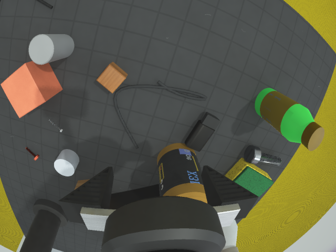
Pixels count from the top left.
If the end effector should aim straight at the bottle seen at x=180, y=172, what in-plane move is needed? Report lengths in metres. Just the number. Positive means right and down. 0.031, 0.044
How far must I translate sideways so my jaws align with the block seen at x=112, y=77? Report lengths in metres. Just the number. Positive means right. -0.048
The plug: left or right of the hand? right
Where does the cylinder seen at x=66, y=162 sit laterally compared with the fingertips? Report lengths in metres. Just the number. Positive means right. -0.127
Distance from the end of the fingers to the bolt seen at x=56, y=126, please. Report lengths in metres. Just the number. 0.179
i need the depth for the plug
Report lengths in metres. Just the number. 0.231
